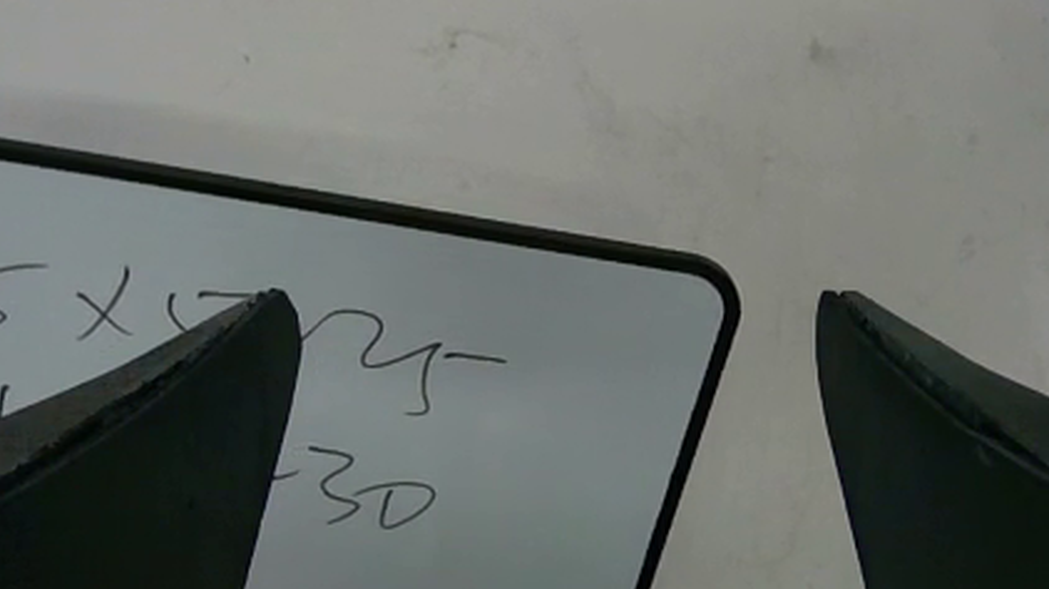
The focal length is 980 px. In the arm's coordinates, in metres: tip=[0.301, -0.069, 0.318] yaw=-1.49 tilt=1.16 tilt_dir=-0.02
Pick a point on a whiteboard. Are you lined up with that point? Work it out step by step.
Whiteboard: pixel (505, 383)
Spot straight below the gripper: (457, 395)
Error right in the picture ≈ 0.015 m
Error up in the picture ≈ 0.005 m
Picture right, in the arm's axes = (cos(yaw), sin(yaw)) = (cos(-1.49), sin(-1.49)) = (0.081, -0.997)
Picture up, in the arm's axes = (-sin(yaw), cos(yaw)) = (0.997, 0.081)
Move = error right · picture right + error up · picture up = 0.015 · (0.081, -0.997) + 0.005 · (0.997, 0.081) = (0.006, -0.015) m
Target = tip + move = (0.301, -0.069) + (0.006, -0.015) = (0.307, -0.084) m
Distance to move = √(0.006² + (-0.015)²) = 0.016 m
Lined up (within 0.02 m)? 0.016 < 0.02, so yes
